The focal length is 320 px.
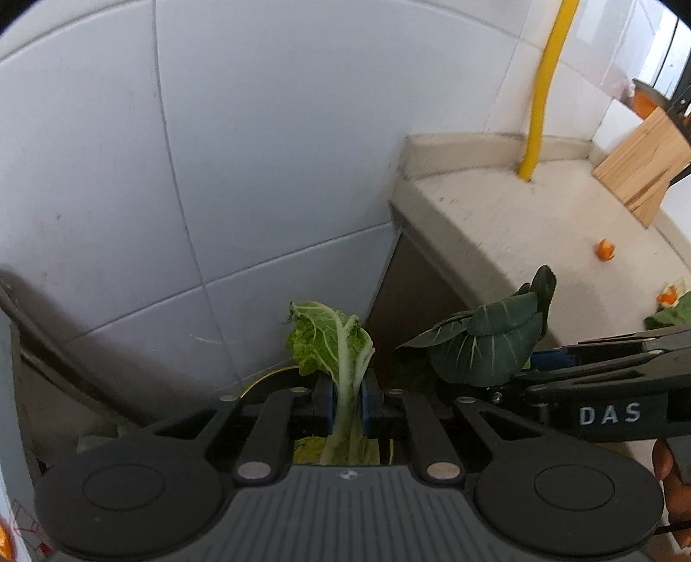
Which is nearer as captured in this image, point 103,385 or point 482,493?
point 482,493

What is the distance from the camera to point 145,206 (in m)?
0.202

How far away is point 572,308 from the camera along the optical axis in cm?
22.9

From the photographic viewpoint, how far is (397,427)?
0.093m

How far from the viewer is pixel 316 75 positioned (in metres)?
0.192

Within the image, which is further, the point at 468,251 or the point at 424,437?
the point at 468,251

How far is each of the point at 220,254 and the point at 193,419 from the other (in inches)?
9.16

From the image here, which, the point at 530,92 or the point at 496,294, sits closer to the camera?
the point at 496,294

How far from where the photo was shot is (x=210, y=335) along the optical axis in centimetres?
36.7

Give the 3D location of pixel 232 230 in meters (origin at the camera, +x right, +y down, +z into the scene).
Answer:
(-0.103, -0.063, 0.270)

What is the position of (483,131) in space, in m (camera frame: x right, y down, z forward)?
(0.162, -0.203, 0.325)

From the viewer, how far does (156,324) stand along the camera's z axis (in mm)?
300

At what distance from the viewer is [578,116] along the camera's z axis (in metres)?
0.394

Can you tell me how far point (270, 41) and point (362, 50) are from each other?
7.3cm

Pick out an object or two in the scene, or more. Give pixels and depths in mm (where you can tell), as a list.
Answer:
- yellow pipe (540, 95): 282 mm
- small orange peel scrap (606, 250): 277 mm
- counter (518, 225): 284 mm
- napa cabbage leaf (335, 346): 145 mm
- wooden knife block (644, 164)

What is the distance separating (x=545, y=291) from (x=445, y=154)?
219 millimetres

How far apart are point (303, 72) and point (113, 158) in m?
0.145

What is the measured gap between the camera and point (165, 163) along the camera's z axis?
0.186m
